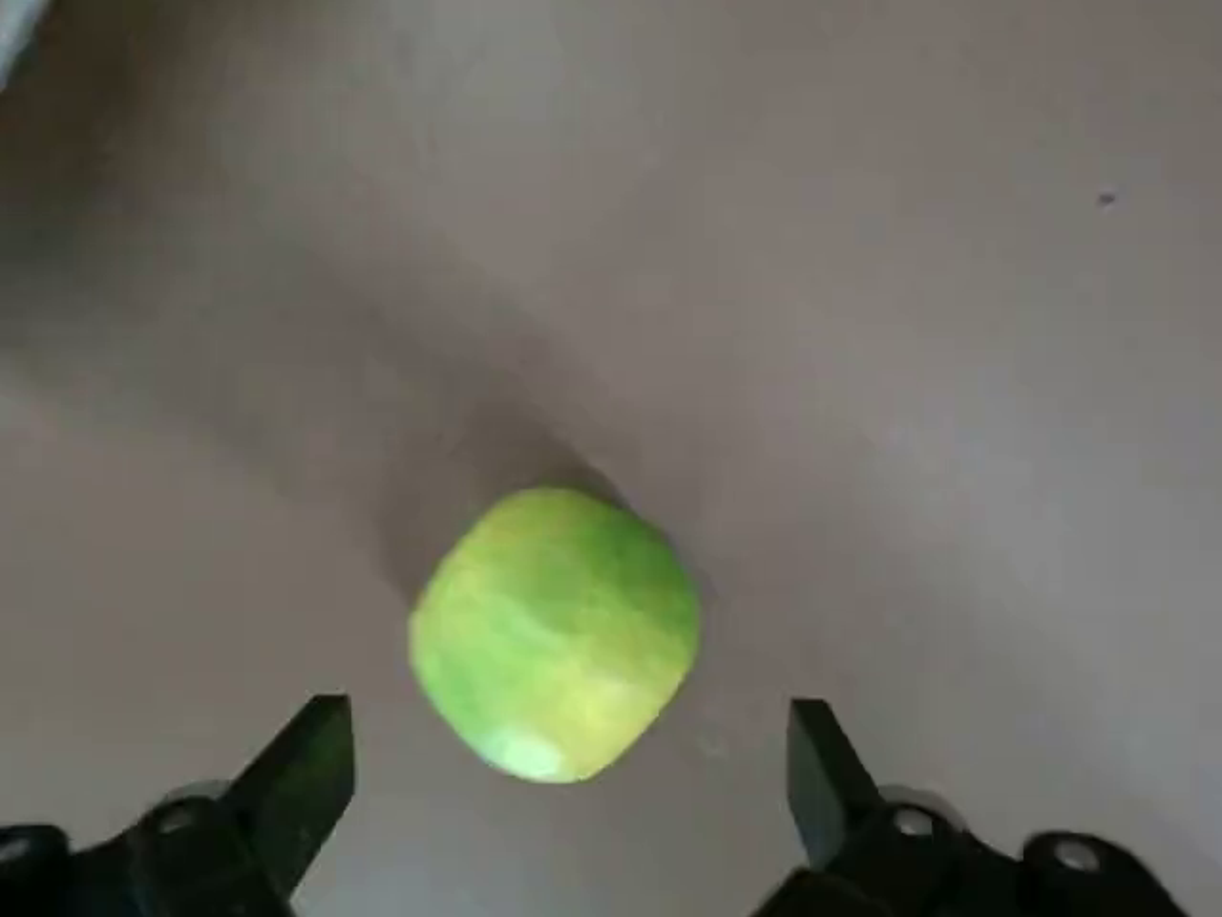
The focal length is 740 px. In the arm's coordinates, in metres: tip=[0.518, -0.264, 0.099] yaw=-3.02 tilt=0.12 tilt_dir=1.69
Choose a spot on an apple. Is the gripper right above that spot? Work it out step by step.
Apple: pixel (554, 631)
Spot straight below the gripper: (583, 636)
Error right in the image ≈ -0.007 m
Error up in the image ≈ 0.001 m
Image right, in the arm's axes = (cos(yaw), sin(yaw)) = (cos(-3.02), sin(-3.02)) = (-0.993, -0.121)
Image up, in the arm's axes = (-sin(yaw), cos(yaw)) = (0.121, -0.993)
Move = error right * image right + error up * image up = -0.007 * (-0.993, -0.121) + 0.001 * (0.121, -0.993) = (0.007, 0.000) m
Goal = tip + move = (0.518, -0.264) + (0.007, 0.000) = (0.525, -0.264) m
Length of the move = sqrt(0.007^2 + 0.000^2) = 0.007 m
Lined up (within 0.02 m)? 0.007 < 0.02, so yes
